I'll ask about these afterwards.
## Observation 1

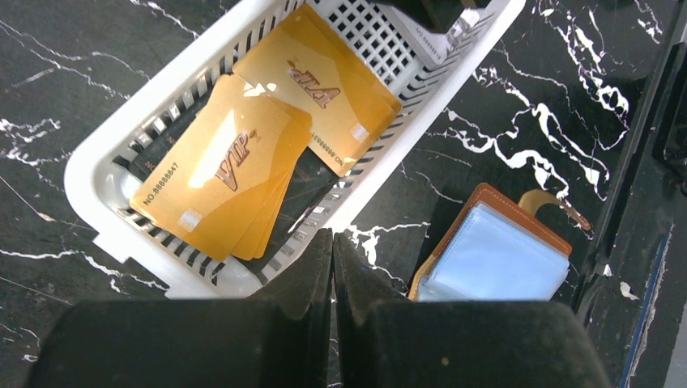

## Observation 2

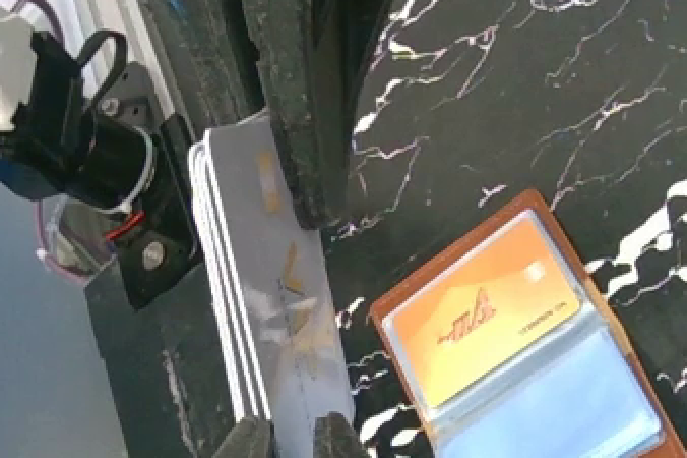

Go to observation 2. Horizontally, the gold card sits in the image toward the right.
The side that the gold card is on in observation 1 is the left.
